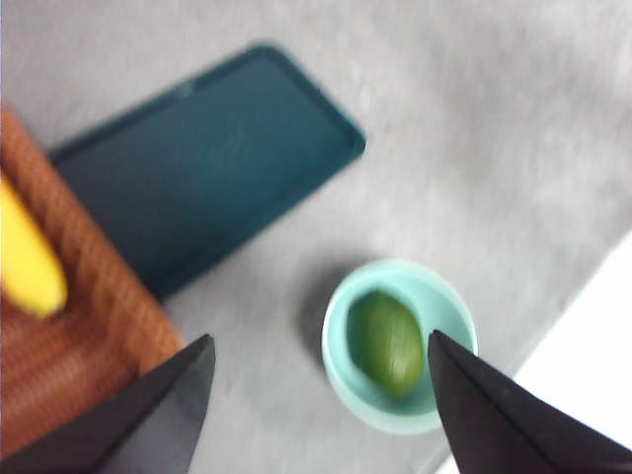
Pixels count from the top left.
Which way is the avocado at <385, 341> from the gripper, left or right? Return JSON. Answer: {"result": "right"}
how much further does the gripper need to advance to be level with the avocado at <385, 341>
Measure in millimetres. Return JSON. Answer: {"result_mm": 193}
